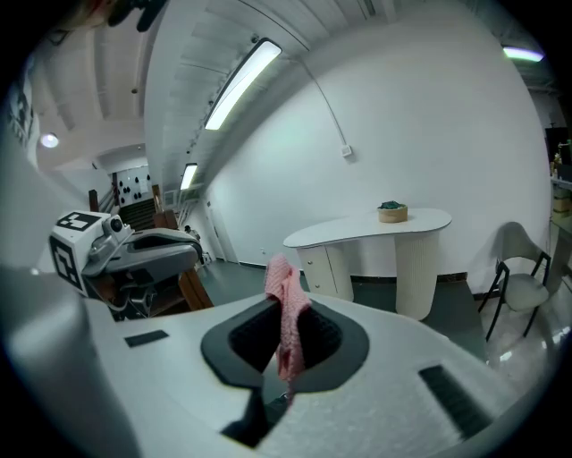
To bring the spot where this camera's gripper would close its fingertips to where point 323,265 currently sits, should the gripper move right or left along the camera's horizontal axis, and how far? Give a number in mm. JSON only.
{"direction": "right", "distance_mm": 280}

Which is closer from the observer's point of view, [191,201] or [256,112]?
[256,112]

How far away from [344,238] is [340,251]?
26.0 centimetres

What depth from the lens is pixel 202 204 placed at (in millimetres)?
3740

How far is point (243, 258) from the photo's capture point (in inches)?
115.22

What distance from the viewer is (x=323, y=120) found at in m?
1.06

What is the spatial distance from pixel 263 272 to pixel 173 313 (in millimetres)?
1563

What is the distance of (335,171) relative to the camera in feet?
3.85

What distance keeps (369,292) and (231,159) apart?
2760 mm

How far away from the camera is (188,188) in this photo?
9.756 feet

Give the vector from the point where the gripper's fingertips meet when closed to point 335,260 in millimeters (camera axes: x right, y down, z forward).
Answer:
(372, 220, 859)

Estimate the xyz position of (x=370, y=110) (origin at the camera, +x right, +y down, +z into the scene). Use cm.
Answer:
(68.1, -93.6, 79.7)

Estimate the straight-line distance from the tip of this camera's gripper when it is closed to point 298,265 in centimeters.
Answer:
185.3

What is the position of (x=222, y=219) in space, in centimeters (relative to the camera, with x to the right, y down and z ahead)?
(-153.7, -12.2, 303.2)

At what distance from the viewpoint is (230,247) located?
3.26 meters

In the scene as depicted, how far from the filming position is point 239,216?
249.0 cm

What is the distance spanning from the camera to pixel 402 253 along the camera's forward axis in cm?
65.3

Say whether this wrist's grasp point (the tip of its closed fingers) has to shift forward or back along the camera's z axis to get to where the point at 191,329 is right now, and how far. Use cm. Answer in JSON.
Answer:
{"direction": "back", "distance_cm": 6.3}

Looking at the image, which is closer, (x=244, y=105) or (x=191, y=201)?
(x=244, y=105)

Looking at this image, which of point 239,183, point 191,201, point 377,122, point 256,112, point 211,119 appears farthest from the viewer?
point 191,201

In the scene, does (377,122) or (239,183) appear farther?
(239,183)

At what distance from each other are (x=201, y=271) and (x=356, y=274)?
4115mm

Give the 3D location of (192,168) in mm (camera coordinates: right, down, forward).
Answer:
(-1730, -1025, 2059)

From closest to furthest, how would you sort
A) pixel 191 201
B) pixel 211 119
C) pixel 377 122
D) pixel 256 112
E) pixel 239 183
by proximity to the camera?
1. pixel 377 122
2. pixel 211 119
3. pixel 256 112
4. pixel 239 183
5. pixel 191 201

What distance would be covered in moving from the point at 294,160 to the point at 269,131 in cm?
54.6

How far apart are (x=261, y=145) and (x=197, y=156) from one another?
64.36 inches

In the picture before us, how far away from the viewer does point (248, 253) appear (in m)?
2.73
